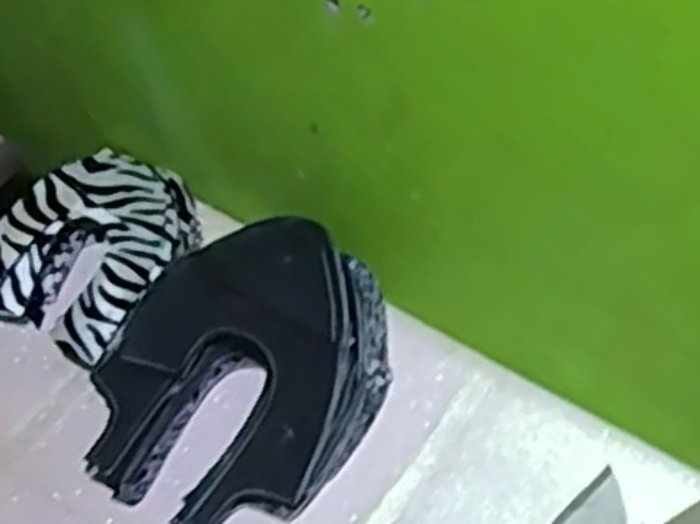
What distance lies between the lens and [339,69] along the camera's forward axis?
0.665 meters

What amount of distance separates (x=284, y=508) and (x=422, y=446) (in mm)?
117

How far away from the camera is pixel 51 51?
1.043m

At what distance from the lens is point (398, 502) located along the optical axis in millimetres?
742

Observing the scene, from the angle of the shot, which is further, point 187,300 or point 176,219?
point 176,219

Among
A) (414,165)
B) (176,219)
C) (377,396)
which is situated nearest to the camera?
(414,165)

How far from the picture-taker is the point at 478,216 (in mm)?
712

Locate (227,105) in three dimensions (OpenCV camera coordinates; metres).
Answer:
(-0.098, -0.124, 0.816)

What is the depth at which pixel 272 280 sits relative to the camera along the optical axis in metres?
0.770

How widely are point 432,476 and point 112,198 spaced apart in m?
0.358

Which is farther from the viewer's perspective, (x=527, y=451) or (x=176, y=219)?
(x=176, y=219)

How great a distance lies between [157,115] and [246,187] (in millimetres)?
128

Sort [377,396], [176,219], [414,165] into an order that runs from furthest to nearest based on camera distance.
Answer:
[176,219] → [377,396] → [414,165]

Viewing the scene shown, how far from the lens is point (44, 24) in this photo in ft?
3.321

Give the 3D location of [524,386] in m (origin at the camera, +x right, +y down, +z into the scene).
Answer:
(0.139, 0.099, 0.800)

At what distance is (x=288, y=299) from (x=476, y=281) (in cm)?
14.3

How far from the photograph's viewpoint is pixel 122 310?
2.672 ft

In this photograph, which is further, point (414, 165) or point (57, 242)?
point (57, 242)

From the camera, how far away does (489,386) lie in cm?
80.1

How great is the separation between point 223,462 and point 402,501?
5.38 inches

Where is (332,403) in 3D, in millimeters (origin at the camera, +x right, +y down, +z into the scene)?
(-13, 103, 727)

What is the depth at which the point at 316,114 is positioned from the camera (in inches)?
28.01

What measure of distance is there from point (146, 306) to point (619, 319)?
14.12 inches
